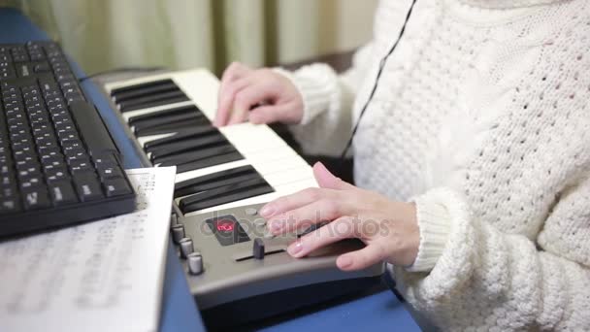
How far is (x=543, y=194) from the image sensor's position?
0.64 m

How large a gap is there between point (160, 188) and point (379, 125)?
42 cm

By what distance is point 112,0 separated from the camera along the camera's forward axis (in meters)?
1.12

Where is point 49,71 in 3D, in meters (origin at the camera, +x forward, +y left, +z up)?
(0.78, 0.35, 0.13)

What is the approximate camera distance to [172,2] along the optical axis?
1166 millimetres

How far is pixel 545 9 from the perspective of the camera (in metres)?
0.67

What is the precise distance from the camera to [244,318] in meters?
0.48

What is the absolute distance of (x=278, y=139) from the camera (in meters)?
0.74

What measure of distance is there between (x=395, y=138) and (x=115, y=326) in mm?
562

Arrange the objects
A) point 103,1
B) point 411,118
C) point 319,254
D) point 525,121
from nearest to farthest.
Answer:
point 319,254, point 525,121, point 411,118, point 103,1

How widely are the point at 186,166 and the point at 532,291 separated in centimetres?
41

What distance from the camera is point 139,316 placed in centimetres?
37

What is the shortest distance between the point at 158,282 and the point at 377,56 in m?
0.59

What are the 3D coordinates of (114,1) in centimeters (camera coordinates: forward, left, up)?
(112, 37, 34)

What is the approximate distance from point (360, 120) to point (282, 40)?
1.95 ft

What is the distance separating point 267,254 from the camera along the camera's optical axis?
48cm

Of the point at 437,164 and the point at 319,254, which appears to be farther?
the point at 437,164

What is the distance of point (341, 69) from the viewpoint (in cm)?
124

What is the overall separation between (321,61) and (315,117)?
14.9 inches

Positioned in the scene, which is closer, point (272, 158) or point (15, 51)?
point (272, 158)

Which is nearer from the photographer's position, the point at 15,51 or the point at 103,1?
the point at 15,51

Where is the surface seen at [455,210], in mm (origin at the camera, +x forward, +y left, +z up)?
(565, -166, -46)

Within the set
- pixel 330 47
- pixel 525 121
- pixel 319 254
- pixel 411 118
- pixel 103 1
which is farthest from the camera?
pixel 330 47
